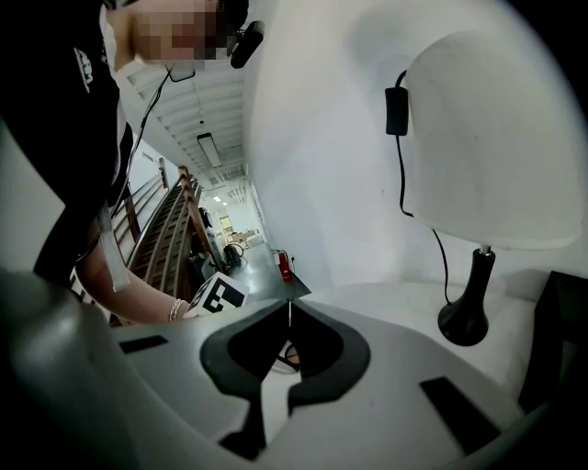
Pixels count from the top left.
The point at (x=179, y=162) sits 207 cm from the camera.
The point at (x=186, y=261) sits 164 cm from the camera.
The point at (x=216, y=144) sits 221 cm from the camera.
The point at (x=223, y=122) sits 171 cm from the camera.
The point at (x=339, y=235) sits 61 cm from the camera.
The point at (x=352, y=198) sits 46 cm from the camera.
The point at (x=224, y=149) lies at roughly 250 cm from the camera.
